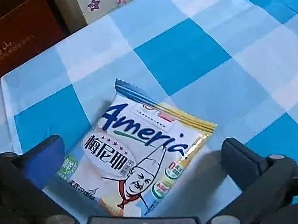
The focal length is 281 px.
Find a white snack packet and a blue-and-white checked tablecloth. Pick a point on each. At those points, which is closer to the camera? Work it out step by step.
White snack packet: pixel (137, 156), depth: about 15.2 cm
Blue-and-white checked tablecloth: pixel (227, 27), depth: about 21.4 cm
Depths: 15.2 < 21.4
Answer: white snack packet
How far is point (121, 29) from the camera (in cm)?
23.6
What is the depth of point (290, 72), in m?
0.177
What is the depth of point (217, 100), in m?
0.178
